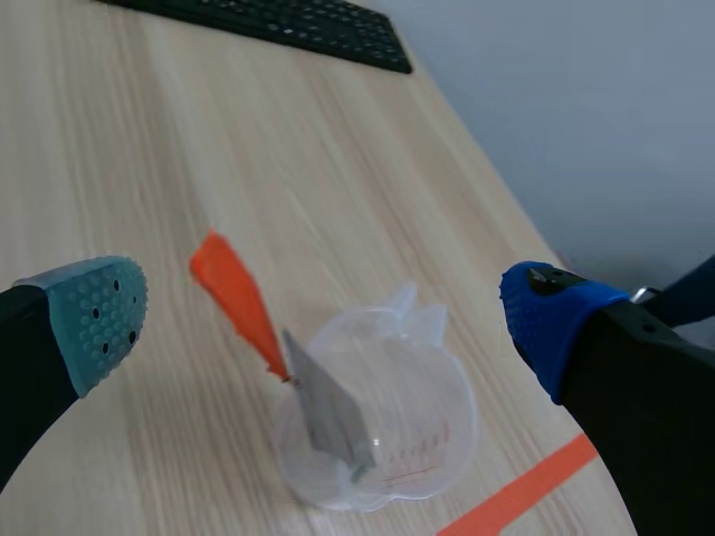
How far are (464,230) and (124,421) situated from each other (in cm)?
35.2

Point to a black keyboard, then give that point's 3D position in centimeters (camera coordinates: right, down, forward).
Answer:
(280, 22), at (-9.6, -28.1, 50.0)

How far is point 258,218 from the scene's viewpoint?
1.119 ft

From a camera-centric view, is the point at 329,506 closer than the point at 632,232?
Yes

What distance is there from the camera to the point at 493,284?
17.21 inches

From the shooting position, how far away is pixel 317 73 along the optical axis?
49.9 centimetres

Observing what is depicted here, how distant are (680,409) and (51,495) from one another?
0.801 feet

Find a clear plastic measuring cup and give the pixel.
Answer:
[380, 429]

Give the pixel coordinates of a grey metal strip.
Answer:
(325, 408)

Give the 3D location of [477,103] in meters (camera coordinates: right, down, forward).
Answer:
(0.196, -0.282, 0.754)

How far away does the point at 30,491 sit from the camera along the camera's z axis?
0.19 metres

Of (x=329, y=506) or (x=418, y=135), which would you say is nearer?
(x=329, y=506)

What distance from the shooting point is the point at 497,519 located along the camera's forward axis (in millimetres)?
295

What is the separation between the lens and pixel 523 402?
1.203 feet

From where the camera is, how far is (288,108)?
0.44 metres

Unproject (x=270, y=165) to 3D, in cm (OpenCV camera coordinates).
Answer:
(-8.1, -8.7, 38.0)

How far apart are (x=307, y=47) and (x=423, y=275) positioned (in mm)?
315

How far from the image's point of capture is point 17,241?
0.25 meters

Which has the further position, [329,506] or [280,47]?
[280,47]

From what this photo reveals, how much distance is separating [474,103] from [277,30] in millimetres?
393
